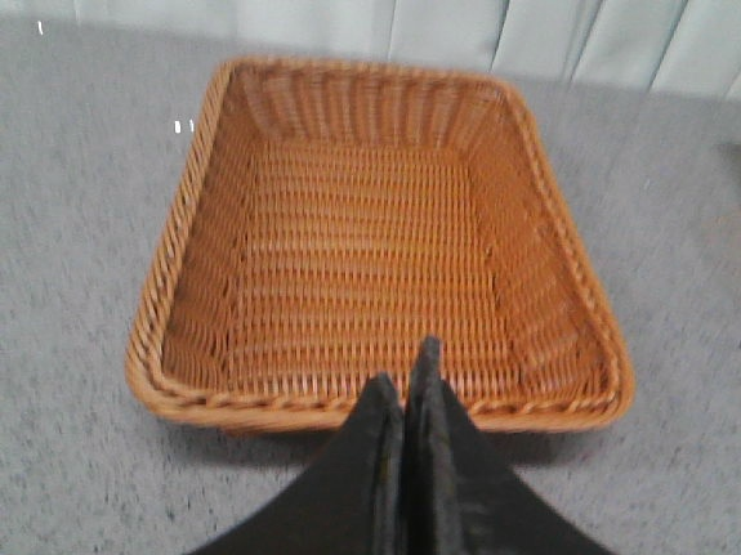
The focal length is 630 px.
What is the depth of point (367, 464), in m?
0.08
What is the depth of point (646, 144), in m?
0.63
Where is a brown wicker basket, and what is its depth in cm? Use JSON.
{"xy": [365, 209], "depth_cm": 46.8}
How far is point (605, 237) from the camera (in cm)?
50.7
